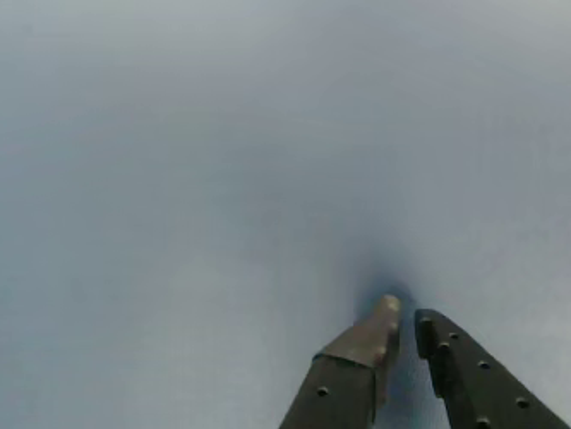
(1) Find the depth of the surface at (x=69, y=409). I need it in inches.
Solution: 5.7 in
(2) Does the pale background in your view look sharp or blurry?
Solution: Blurry
(3) what depth is the surface at (x=26, y=98) at
I need it in inches.
Solution: 5.9 in
(4) For the log: distance between the surface at (x=26, y=98) and the spot at pixel (x=62, y=35) (inches)?
Solution: 0.9 in
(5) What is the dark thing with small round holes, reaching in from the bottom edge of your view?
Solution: Gripper
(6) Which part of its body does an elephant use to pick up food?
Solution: An elephant picks up food with its trunk.
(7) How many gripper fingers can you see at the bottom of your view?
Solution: Two fingers
(8) How far is the spot at pixel (x=62, y=35) from me, looking through this camera (inches)?
Solution: 5.8 in
